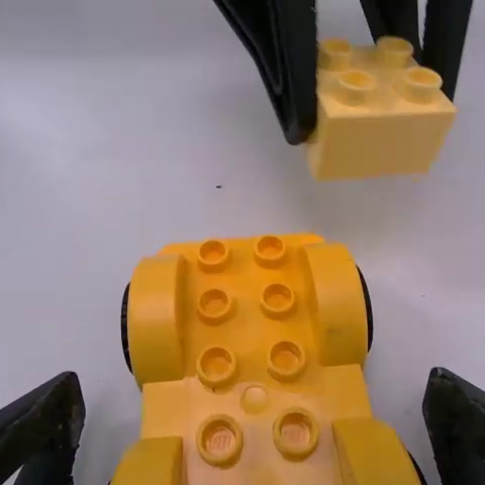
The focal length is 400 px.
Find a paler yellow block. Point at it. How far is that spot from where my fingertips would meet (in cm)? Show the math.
Where the fingertips would meet: pixel (254, 392), depth ~ 9.5 cm
Paler yellow block: pixel (386, 115), depth ~ 9.1 cm
Forward = object depth - fingertip depth = 9.1 - 9.5 = -0.4 cm
Right of the fingertips ~ 3.0 cm
Down from the fingertips ~ -6.5 cm
Total distance = sqrt(forward**2 + right**2 + down**2) = sqrt((-0.4)**2 + 3.0**2 + (-6.5)**2) = 7.2 cm
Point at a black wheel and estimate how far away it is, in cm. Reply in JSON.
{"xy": [125, 300], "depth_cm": 9.9}
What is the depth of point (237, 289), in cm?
10.6
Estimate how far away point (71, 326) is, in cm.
12.4
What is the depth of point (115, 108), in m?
0.200
